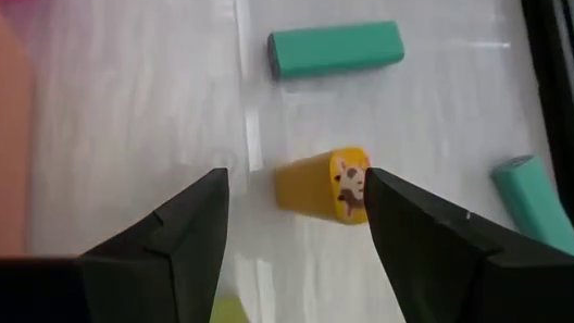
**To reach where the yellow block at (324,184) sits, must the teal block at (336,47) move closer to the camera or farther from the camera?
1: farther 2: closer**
2

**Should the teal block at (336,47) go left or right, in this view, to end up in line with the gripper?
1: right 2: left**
2

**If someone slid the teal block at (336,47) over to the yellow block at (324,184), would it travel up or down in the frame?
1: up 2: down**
2

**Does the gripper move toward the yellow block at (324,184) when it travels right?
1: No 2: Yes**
2

